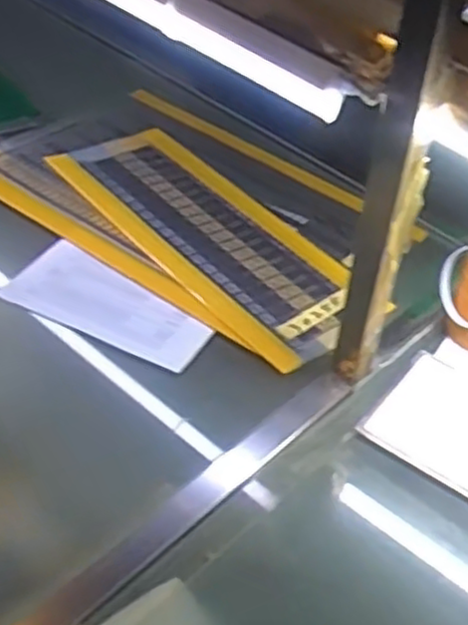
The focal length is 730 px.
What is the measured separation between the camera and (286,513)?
60.5 cm

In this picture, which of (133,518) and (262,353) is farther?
(262,353)

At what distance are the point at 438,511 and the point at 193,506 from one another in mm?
211

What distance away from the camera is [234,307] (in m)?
0.781

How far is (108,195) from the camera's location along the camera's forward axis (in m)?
0.909

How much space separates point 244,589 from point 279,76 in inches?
15.65

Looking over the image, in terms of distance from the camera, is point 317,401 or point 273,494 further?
point 317,401

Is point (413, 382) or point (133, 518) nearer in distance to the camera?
point (133, 518)

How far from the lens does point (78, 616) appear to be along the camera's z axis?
531mm

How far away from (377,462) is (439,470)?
0.185 ft

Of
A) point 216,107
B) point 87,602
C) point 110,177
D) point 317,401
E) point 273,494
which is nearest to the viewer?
point 87,602

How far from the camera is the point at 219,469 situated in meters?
0.624

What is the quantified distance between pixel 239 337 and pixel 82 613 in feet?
1.018

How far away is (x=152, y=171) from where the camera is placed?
3.100 ft

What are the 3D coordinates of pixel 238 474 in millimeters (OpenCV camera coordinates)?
(5, 140, 622)

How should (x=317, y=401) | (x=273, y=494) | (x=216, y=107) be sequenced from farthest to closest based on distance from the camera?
(x=216, y=107)
(x=317, y=401)
(x=273, y=494)

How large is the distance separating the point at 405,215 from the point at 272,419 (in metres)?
0.220

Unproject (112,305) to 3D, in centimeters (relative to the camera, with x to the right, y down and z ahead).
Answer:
(-12.2, -0.5, 77.9)

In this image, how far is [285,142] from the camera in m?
1.009

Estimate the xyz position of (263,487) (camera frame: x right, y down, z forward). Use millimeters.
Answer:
(25, 149, 612)

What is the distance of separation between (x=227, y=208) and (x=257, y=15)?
0.328m

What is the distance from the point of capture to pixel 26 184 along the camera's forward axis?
91.2 cm

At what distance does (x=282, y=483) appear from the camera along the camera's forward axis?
62.2 centimetres
